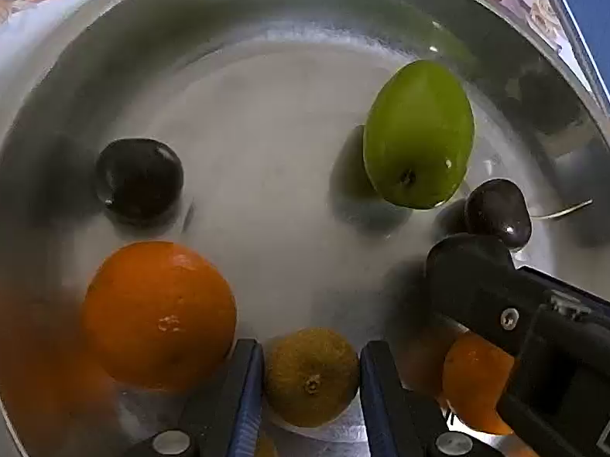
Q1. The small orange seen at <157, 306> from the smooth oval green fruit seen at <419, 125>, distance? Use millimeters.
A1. Roughly 92 millimeters

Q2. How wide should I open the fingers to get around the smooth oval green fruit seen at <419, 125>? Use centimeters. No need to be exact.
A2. Roughly 3 centimeters

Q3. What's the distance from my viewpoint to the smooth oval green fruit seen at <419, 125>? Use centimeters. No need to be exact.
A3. Roughly 14 centimeters

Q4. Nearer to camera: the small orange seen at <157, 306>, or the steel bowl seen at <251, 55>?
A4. The small orange

